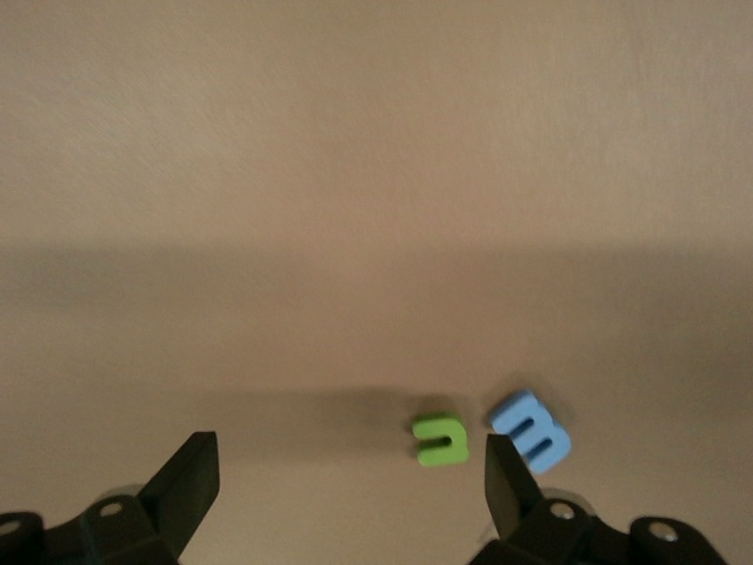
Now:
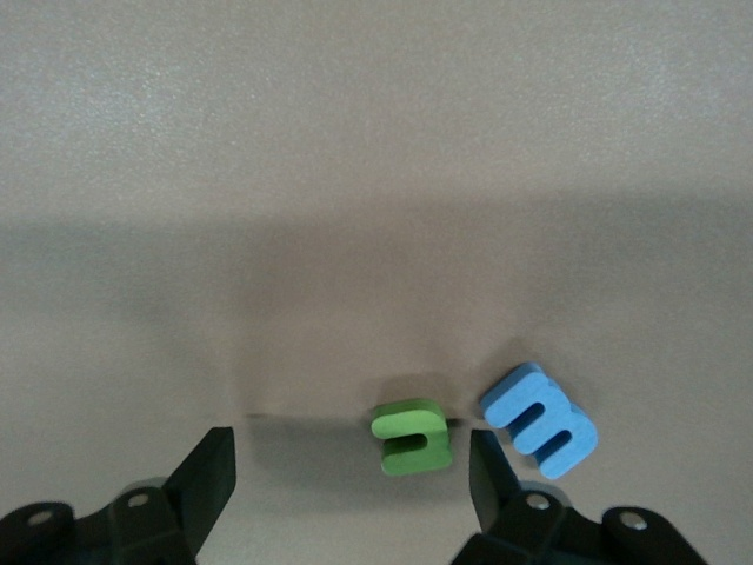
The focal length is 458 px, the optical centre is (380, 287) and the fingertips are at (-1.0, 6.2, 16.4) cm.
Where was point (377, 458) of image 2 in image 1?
[413, 452]
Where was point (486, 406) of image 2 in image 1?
[493, 418]
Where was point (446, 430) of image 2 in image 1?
[465, 434]
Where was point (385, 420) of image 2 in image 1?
[422, 425]
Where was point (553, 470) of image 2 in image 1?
[539, 466]
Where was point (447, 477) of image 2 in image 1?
[463, 470]
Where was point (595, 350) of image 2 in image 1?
[571, 382]
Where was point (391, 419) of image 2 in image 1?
[427, 425]
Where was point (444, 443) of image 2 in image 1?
[463, 444]
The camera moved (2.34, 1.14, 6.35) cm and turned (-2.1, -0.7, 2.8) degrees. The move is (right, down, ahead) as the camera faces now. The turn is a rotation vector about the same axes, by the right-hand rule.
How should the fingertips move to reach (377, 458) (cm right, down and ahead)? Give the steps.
In image 1: (413, 452)
Lens distortion: small
Without the rotation = (413, 452) rotated by (2.1, 0.7, -2.8) degrees = (426, 432)
Disparity in x = 426 - 377 = 49 px
Pixels from centre = 426 - 380 = 46 px
Depth = (focal length * move right - pixels from centre * move ahead) / disparity = (458 * 2.34 - 46 * 6.35) / 49 = (1071.72 - 292.1) / 49 = 779.62 / 49 = 15.9 cm
Right of the camera = (x - centre x) * depth / focal length = (377 - 380) * 15.9 / 458 = -0.1 cm
Down from the camera = (y - centre y) * depth / focal length = (458 - 287) * 15.9 / 458 = 5.9 cm
Offset = (right, down, depth) - fingertips = (-0.1, 5.9, 15.9) - (-1.0, 6.2, 16.4) = (0.9, -0.3, -0.5) cm
Between the fingers? yes
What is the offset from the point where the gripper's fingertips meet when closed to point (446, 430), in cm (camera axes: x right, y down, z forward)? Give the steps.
In image 1: (465, 434)
Lens distortion: small
Without the rotation = (465, 434) rotated by (2.1, 0.7, -2.8) degrees = (476, 412)
Disparity in x = 476 - 446 = 30 px
Pixels from centre = 476 - 380 = 96 px
Depth = (focal length * move right - pixels from centre * move ahead) / disparity = (458 * 2.34 - 96 * 6.35) / 30 = (1071.72 - 609.6) / 30 = 462.12 / 30 = 15.4 cm
Right of the camera = (x - centre x) * depth / focal length = (446 - 380) * 15.4 / 458 = 2.2 cm
Down from the camera = (y - centre y) * depth / focal length = (430 - 287) * 15.4 / 458 = 4.8 cm
Offset = (right, down, depth) - fingertips = (2.2, 4.8, 15.4) - (-1.0, 6.2, 16.4) = (3.2, -1.4, -1.0) cm
Between the fingers? maybe
